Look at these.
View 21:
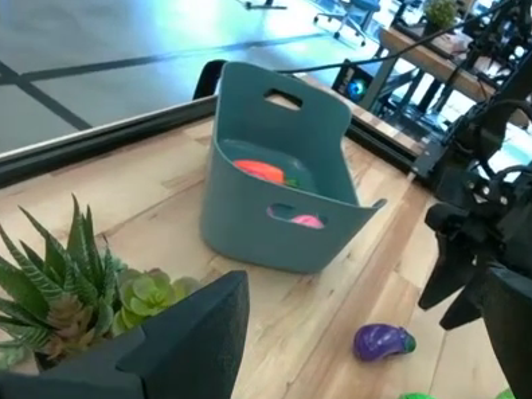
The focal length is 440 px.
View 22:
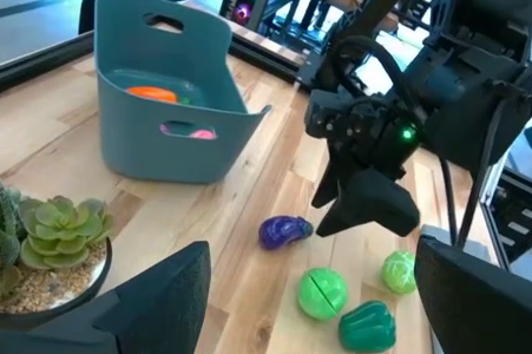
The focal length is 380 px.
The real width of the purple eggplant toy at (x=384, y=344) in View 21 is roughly 0.03m.
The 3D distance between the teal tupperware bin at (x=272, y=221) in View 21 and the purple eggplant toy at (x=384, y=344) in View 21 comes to 0.16m.
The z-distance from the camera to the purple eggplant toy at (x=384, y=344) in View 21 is 0.43m.
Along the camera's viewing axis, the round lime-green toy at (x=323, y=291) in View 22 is 0.37m out.
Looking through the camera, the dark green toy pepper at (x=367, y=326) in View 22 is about 0.37m away.
